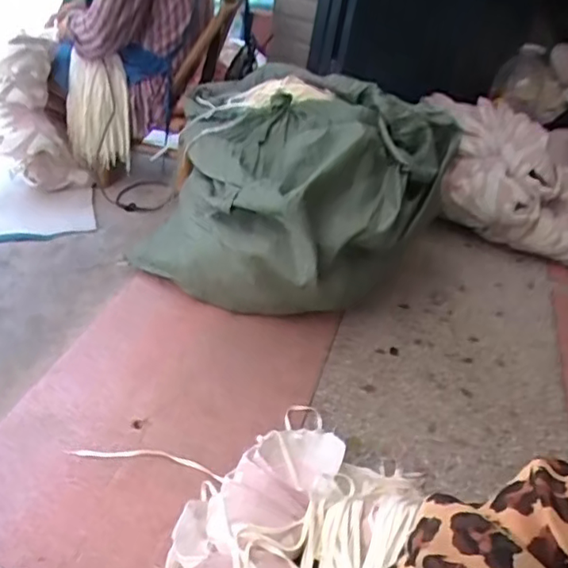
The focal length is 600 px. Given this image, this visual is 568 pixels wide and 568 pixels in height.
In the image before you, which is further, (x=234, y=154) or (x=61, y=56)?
(x=61, y=56)

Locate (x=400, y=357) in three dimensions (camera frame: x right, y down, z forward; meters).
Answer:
(0.270, 0.171, 1.392)

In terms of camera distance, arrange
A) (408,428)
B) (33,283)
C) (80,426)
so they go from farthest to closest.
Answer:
1. (33,283)
2. (408,428)
3. (80,426)

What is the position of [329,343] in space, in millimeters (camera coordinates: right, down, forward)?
(105, 136, 1376)

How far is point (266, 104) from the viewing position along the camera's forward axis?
132.3 centimetres

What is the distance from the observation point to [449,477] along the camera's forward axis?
3.706 feet

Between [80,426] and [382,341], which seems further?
[382,341]

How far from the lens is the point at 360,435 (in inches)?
46.25

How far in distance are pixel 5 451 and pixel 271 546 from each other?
1.661ft

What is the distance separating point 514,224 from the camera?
188.1 cm

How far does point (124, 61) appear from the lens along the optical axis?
161.6 cm

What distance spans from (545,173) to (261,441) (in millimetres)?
1391

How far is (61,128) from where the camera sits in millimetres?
1731

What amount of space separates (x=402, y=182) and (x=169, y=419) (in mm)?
651

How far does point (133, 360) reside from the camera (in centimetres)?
123.9

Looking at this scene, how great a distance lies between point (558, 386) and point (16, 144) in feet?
4.99

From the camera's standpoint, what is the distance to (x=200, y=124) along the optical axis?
1.39 metres

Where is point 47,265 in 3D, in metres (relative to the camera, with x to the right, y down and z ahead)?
(-0.594, -0.047, 1.508)

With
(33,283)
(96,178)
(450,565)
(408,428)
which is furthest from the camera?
(96,178)

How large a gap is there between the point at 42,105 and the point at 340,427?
1.17 meters

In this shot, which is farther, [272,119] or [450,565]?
[272,119]

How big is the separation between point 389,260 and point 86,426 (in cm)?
74.3

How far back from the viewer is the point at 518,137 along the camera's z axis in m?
2.22
